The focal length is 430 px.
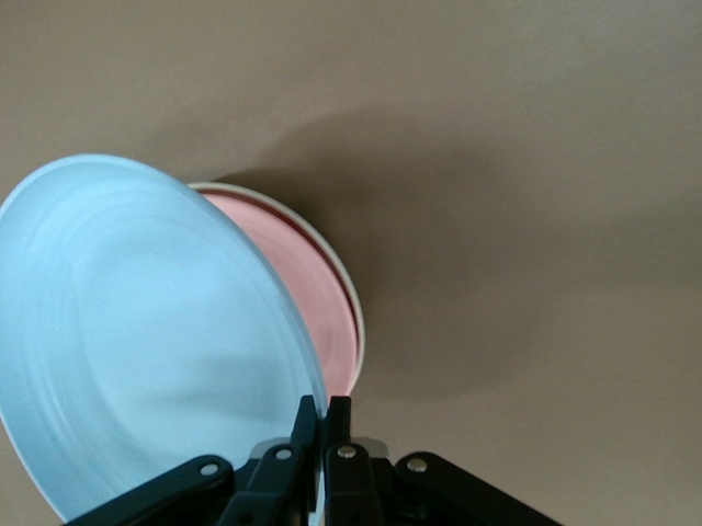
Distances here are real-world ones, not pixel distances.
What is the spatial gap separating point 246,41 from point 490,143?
0.162 meters

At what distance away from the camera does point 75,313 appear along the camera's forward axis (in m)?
0.211

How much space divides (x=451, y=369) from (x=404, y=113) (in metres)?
0.177

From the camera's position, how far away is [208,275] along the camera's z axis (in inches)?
7.10

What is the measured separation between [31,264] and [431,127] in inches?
8.67

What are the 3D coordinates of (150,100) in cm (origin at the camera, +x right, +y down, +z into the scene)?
(-14.0, -11.3, 28.9)

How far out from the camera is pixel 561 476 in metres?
0.306

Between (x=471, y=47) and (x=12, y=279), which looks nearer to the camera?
(x=12, y=279)

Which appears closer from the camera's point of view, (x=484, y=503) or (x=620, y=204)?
(x=484, y=503)

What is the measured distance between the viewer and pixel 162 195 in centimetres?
16.7

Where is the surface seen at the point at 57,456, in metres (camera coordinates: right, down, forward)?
(-0.152, 0.099, 0.216)

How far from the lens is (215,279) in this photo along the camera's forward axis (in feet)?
0.592

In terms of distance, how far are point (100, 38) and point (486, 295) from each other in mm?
311

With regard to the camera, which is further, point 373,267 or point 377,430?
point 377,430

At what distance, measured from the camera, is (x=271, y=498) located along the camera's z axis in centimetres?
9.2

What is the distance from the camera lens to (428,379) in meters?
0.309

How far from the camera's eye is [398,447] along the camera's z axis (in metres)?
0.335
